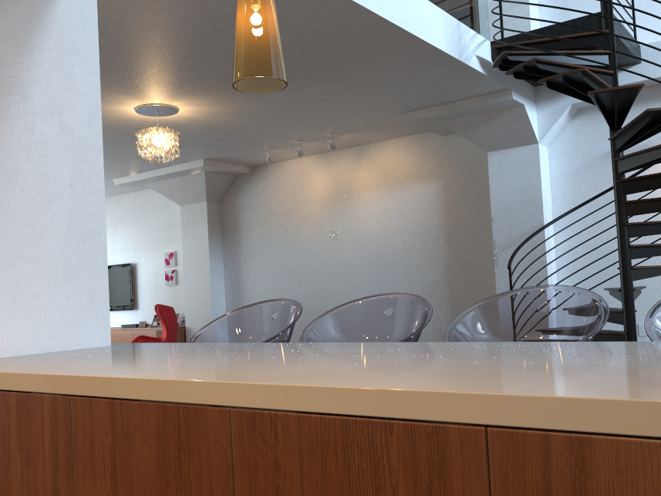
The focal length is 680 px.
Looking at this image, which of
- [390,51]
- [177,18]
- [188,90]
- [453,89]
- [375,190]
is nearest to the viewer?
[177,18]

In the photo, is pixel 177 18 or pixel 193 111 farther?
pixel 193 111

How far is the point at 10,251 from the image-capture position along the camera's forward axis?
257 centimetres

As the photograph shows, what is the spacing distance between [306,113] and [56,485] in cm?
608

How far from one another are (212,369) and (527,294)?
1.27 metres

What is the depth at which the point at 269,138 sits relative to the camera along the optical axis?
28.1 ft

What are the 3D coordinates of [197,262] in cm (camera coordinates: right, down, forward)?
(-206, 23, 1065)

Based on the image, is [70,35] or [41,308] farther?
[70,35]

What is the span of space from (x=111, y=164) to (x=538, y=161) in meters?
5.77

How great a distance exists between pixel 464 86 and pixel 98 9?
142 inches

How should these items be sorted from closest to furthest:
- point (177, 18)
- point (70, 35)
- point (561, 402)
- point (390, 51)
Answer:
point (561, 402) → point (70, 35) → point (177, 18) → point (390, 51)

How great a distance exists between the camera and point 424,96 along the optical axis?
7043 millimetres

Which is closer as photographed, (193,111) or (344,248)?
(193,111)

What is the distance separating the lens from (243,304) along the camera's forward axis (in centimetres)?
1047

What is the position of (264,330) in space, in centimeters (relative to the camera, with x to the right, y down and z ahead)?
(-30, 38, 317)

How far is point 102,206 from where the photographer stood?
291 centimetres

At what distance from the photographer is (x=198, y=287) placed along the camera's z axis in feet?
34.9

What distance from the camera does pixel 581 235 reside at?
7.51m

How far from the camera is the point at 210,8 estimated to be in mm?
4670

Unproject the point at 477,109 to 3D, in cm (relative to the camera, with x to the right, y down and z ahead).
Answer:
(156, -148, 732)

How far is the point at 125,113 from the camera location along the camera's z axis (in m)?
7.08

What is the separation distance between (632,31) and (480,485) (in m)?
7.35

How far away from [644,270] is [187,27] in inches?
169
